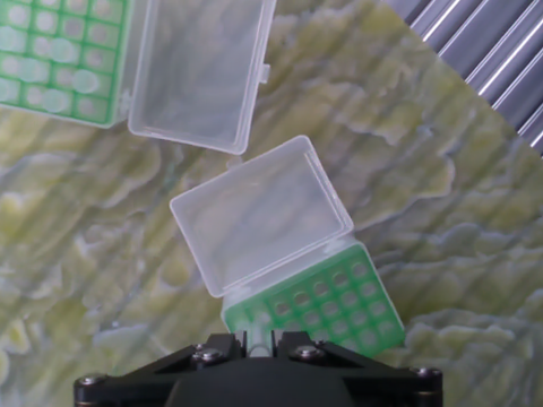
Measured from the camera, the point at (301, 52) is 49.6 centimeters away.
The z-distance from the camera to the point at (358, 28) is 49.7 centimeters.
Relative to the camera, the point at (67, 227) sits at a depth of 50.6 centimeters.
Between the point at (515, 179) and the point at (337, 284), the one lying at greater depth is the point at (515, 179).
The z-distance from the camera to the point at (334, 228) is 53.1 centimeters.
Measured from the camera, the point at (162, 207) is 51.1 centimeters away.
